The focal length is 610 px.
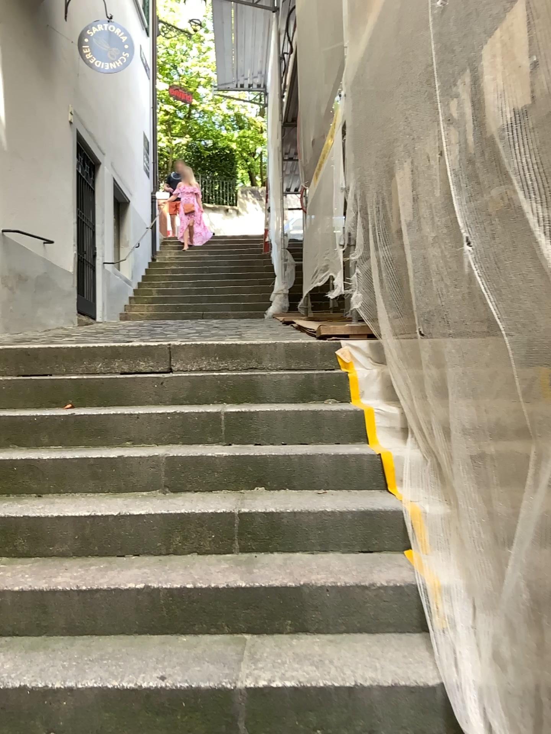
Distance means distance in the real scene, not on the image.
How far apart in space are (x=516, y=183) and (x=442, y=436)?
0.98 meters

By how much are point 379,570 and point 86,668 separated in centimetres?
94

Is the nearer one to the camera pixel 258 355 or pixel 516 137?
pixel 516 137

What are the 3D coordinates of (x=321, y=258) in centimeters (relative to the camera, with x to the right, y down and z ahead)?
(33, -80, 458)

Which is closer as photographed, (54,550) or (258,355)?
(54,550)

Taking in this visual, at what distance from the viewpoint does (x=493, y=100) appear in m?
1.66

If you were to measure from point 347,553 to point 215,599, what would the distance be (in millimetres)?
520

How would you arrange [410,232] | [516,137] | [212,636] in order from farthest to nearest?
[410,232] > [212,636] > [516,137]

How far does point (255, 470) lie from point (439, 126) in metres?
1.50

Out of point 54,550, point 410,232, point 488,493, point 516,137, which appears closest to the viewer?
point 516,137

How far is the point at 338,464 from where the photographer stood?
260 centimetres

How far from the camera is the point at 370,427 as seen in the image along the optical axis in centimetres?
281

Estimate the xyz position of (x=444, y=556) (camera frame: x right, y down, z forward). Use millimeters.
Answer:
(559, 637, 2037)

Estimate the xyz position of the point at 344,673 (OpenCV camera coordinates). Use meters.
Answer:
(0.19, 0.86, 1.70)

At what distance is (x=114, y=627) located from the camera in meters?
1.95

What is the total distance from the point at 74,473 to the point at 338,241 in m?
2.36

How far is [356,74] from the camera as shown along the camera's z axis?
3.42 m

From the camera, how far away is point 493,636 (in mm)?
1507

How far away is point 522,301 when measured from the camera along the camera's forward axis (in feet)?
5.03

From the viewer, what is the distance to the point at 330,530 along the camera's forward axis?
2.25m

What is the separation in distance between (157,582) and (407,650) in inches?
31.6

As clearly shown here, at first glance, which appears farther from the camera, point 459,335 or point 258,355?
point 258,355

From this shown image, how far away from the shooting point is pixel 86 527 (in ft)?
7.48
